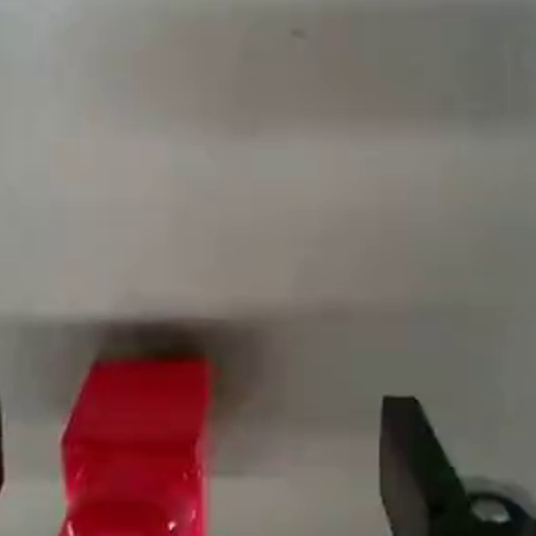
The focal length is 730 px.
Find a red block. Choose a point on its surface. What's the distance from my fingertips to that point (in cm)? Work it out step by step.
Where the fingertips would meet: pixel (194, 413), depth ≈ 15.6 cm
Red block: pixel (131, 533), depth ≈ 13.8 cm
Forward = object depth − fingertip depth = 13.8 − 15.6 = -1.8 cm
Right of the fingertips ≈ -1.1 cm
Down from the fingertips ≈ 1.7 cm
Distance = √(forward² + right² + down²) = √((-1.8)² + (-1.1)² + 1.7²) = 2.7 cm
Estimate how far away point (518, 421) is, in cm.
19.1
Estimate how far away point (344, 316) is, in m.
0.18
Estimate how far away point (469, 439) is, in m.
0.19
